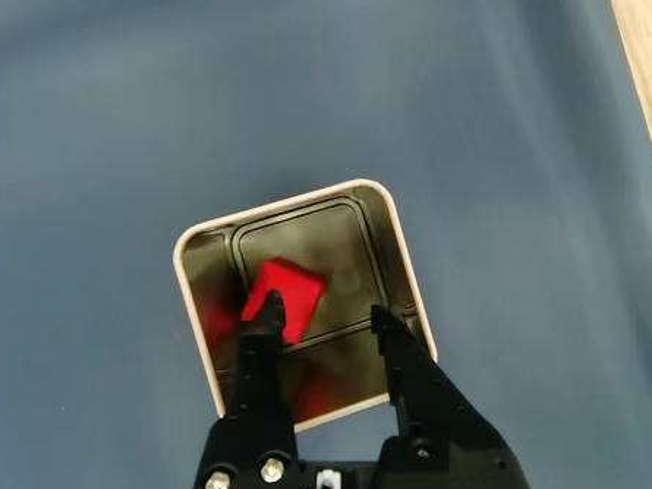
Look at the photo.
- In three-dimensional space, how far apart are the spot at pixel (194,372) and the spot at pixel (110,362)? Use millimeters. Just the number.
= 45
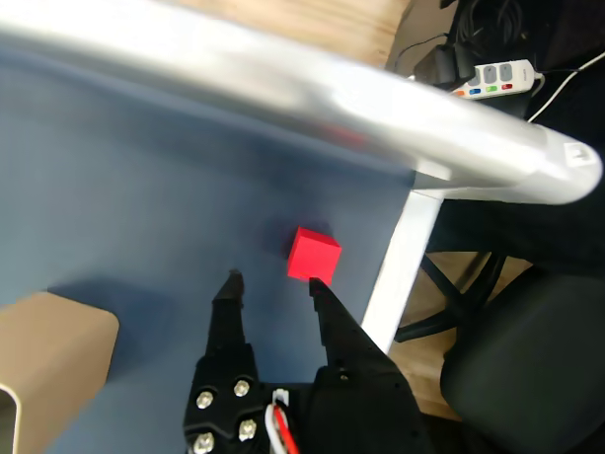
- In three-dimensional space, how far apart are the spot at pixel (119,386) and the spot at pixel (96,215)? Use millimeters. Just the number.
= 146
